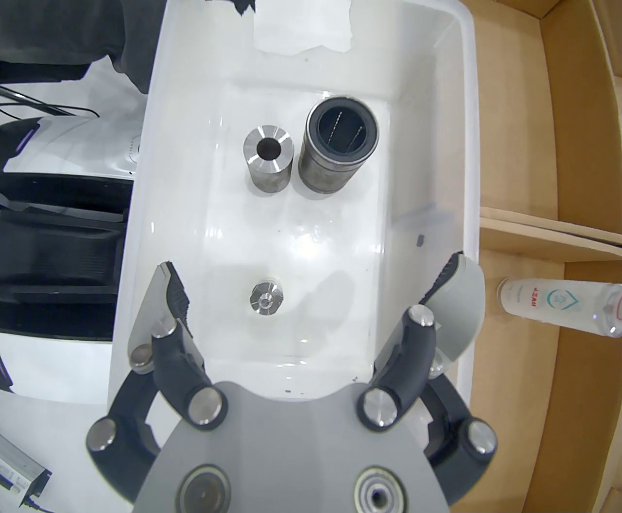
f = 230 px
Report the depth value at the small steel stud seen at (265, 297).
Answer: 16.6cm
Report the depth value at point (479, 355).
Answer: 22.6cm
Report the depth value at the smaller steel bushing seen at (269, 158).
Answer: 18.1cm
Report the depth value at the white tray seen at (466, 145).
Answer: 13.7cm
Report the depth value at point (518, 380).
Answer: 22.9cm
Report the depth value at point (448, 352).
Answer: 8.3cm
